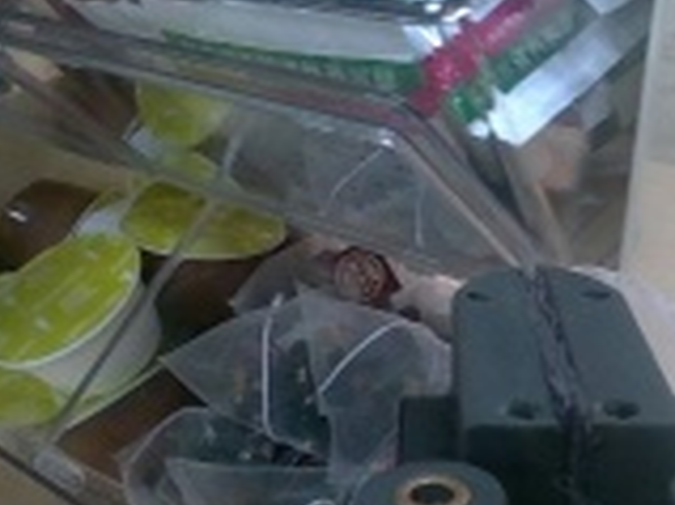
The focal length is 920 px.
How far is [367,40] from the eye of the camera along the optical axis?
15.2cm

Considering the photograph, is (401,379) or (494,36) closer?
(494,36)

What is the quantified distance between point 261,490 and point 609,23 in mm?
151

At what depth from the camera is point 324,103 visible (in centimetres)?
17.0

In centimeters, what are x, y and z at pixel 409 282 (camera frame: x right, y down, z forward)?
(2.3, 1.0, 29.0)

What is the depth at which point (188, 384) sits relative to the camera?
276 millimetres

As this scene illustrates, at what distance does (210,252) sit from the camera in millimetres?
293

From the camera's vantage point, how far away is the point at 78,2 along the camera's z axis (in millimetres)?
197

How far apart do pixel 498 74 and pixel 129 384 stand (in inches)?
6.50

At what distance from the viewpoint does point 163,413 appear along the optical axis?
0.931ft

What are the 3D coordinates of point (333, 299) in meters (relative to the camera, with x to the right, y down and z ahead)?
(0.000, 0.013, 0.264)

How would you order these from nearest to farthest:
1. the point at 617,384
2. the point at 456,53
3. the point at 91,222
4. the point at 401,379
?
the point at 617,384 < the point at 456,53 < the point at 401,379 < the point at 91,222

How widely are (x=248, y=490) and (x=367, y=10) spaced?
5.82 inches

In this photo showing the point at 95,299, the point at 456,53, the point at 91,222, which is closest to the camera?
the point at 456,53

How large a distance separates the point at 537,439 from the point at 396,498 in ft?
0.05

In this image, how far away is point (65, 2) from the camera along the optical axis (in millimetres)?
200

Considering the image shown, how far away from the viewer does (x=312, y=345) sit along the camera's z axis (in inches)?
10.45

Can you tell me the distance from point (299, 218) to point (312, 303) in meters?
0.04

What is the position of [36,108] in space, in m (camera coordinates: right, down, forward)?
(-0.097, -0.047, 0.317)

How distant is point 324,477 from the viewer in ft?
0.84

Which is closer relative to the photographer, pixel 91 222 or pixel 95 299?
pixel 95 299

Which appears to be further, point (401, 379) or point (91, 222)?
point (91, 222)

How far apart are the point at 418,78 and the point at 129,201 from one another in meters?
0.20
